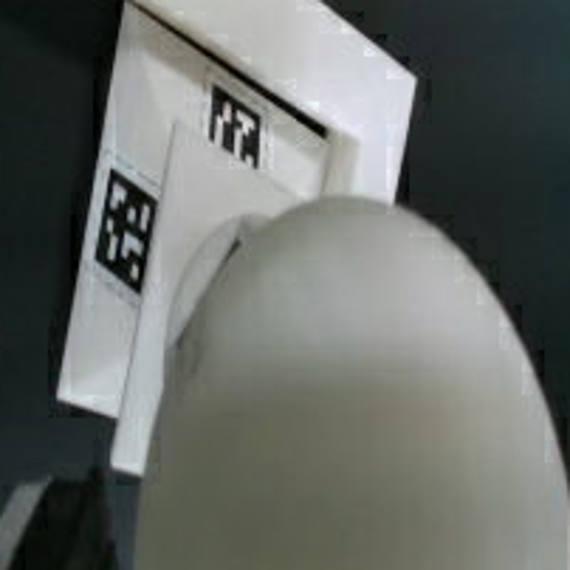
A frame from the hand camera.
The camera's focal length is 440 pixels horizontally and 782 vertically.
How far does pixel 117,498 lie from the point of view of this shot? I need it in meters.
0.187 meters.

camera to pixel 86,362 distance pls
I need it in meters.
0.161 meters.

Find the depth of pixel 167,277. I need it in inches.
4.6 inches.

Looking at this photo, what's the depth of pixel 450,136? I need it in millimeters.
221 millimeters.

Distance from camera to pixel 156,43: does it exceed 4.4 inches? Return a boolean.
True

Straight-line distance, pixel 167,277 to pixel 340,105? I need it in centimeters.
8.1 centimeters.

